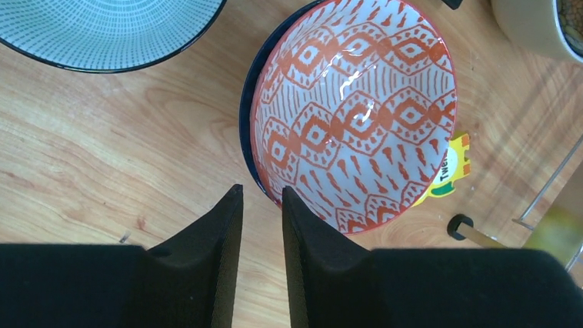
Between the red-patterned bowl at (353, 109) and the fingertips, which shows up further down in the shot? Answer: the fingertips
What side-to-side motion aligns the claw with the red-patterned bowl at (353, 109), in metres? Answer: right by 0.06 m
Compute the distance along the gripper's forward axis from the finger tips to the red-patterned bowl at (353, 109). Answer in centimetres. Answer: about 7 cm
